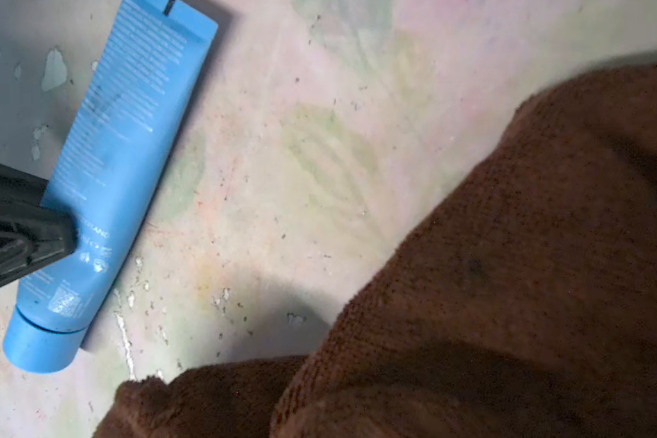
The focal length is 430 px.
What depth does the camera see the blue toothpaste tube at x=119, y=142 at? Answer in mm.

155 mm.

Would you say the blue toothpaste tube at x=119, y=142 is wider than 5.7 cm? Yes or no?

No.

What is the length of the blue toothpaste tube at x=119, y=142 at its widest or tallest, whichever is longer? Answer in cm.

15.1 cm.

